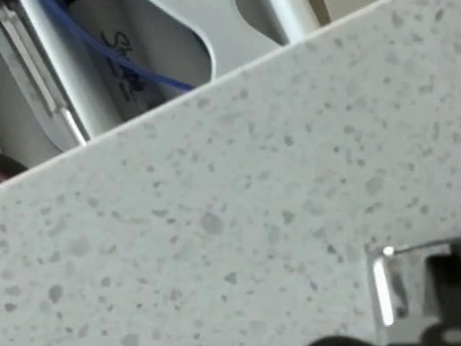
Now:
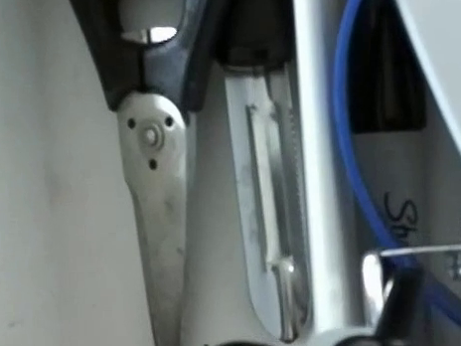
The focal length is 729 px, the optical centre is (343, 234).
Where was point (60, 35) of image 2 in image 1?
out of view
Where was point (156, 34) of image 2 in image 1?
out of view
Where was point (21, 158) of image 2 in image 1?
out of view
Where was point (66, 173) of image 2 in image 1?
out of view
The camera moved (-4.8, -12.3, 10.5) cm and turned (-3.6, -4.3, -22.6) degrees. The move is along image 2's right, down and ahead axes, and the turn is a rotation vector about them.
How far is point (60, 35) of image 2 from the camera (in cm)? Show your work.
Same point in image 1: out of view, so can't triangulate
Estimated depth: about 21.9 cm
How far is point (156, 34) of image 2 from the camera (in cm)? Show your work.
Same point in image 1: out of view, so can't triangulate
Estimated depth: about 20.6 cm
